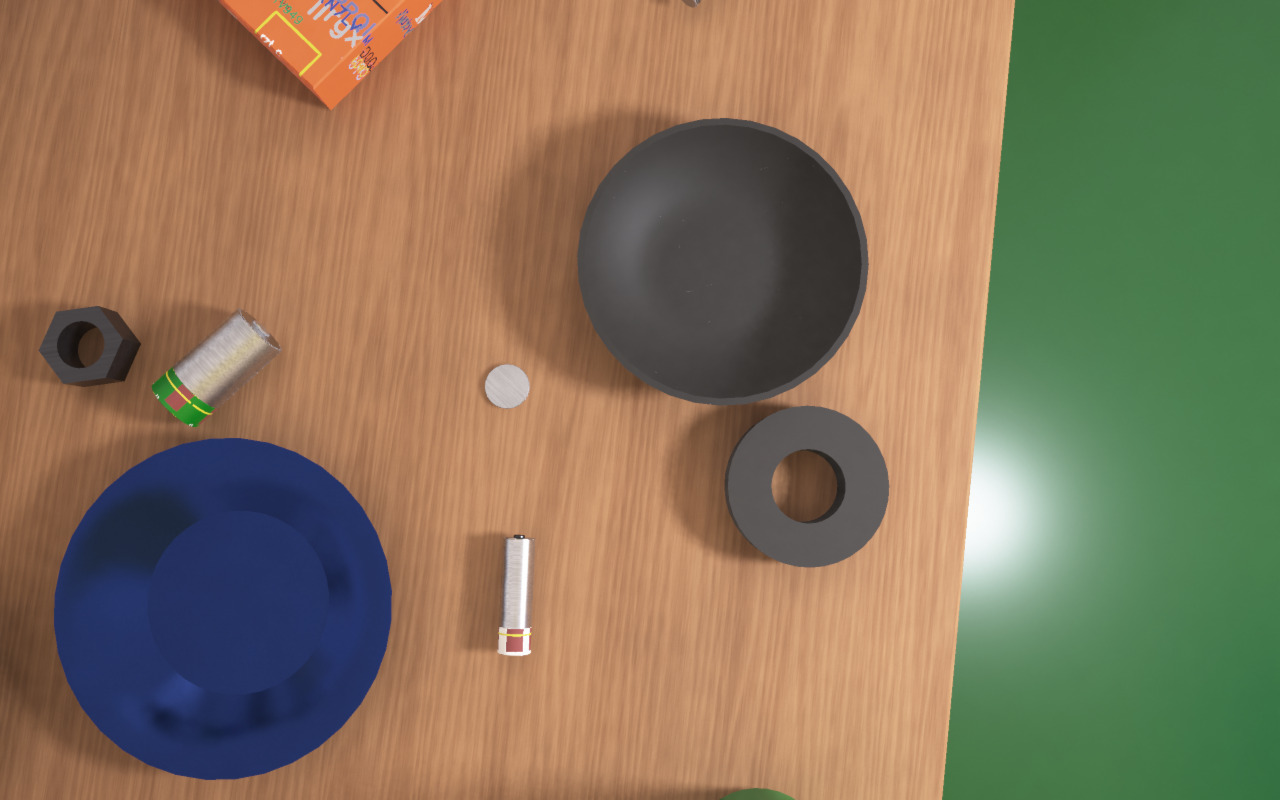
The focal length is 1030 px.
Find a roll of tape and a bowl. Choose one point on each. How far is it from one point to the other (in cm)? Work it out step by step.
Roll of tape: at (848, 506), depth ~ 44.4 cm
Bowl: at (722, 261), depth ~ 46.8 cm
Offset across the image ~ 12.1 cm
Depth offset = 46.8 - 44.4 = 2.4 cm
Total distance = sqrt(offset across the image**2 + depth offset**2) = sqrt(12.1**2 + 2.4**2) = 12.3 cm
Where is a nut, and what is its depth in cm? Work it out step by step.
Pixel: (70, 336)
Opposite edges: (73, 384), (106, 308)
Size in the image = sqrt((106 - 73)**2 + (384 - 308)**2) = 83 px
Real size ~ 3.6 cm
Distance from the camera = focal length * real size / size in the image = 1030 * 3.6 / 83 = 44.7 cm
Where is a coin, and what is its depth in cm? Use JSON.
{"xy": [507, 386], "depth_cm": 46.5}
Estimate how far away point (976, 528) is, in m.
1.084
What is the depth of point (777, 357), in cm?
45.6
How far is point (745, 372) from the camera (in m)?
0.455
